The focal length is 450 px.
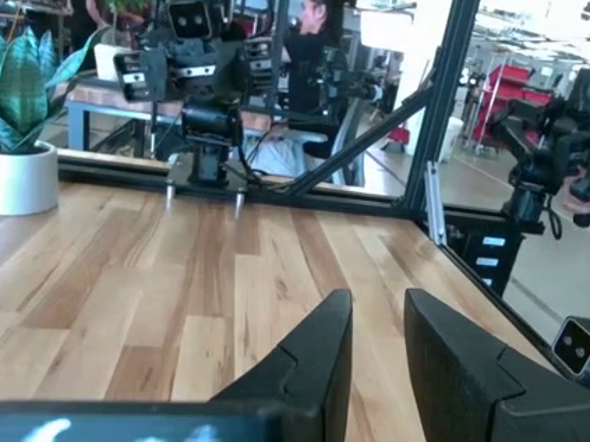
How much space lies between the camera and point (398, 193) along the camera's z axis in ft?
2.832

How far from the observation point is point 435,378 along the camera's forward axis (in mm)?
79

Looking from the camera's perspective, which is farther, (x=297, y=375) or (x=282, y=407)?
(x=297, y=375)

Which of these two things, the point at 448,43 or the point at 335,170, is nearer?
the point at 448,43

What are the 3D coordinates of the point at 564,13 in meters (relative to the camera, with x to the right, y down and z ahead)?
(2.413, -1.870, 3.837)

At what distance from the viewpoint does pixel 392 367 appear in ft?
1.288

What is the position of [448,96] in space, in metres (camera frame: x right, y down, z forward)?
(0.247, -0.199, 0.707)

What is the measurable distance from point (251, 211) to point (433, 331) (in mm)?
654

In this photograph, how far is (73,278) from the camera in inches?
18.20

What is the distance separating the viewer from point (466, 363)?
6.7 cm

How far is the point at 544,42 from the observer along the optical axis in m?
3.896

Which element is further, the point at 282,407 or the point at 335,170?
the point at 335,170

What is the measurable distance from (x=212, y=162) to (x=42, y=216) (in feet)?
0.823

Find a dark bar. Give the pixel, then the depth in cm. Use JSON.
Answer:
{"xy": [271, 431], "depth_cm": 3.5}

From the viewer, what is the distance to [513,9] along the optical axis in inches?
153.62

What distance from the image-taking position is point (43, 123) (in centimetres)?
58.2

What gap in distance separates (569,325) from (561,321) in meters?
2.366

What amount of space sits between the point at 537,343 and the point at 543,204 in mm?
471
